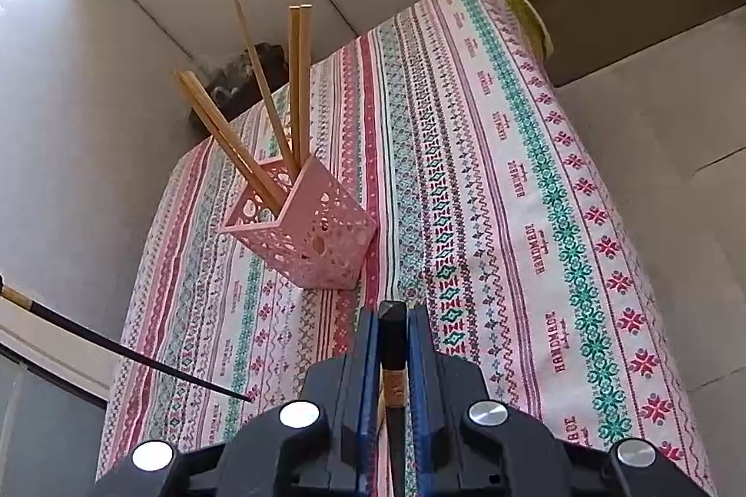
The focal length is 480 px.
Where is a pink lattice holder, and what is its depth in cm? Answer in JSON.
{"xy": [318, 238], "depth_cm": 36.0}
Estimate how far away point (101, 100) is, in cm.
81.2
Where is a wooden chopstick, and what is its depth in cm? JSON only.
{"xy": [224, 134], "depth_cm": 37.8}
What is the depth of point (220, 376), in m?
0.413
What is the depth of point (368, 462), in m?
0.072
